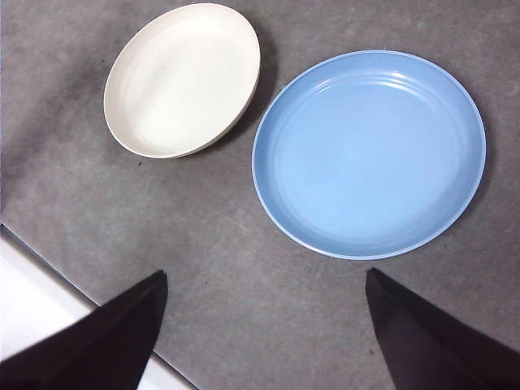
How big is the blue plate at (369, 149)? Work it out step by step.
Actual span ~ 19.8 cm
Edges: (253, 155), (484, 155)
Span in pixels = 484 - 253 = 231 px
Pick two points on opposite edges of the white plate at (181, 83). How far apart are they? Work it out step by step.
Actual span ~ 19.9 cm
Edges: (120, 143), (245, 18)
Span in pixels = sqrt((245 - 120)**2 + (143 - 18)**2) = 177 px
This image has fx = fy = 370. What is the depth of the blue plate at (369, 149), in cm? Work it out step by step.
Distance = focal length * actual span / span in pixels = 370 * 19.8 / 231 = 31.7 cm
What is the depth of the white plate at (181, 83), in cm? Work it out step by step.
Distance = focal length * actual span / span in pixels = 370 * 19.9 / 177 = 41.6 cm
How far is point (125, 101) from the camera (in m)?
0.451
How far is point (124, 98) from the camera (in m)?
0.452
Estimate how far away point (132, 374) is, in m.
0.098
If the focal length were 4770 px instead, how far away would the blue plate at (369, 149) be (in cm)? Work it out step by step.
Distance = focal length * actual span / span in pixels = 4770 * 19.8 / 231 = 408.9 cm
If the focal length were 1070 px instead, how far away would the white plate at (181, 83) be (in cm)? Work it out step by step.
Distance = focal length * actual span / span in pixels = 1070 * 19.9 / 177 = 120.3 cm
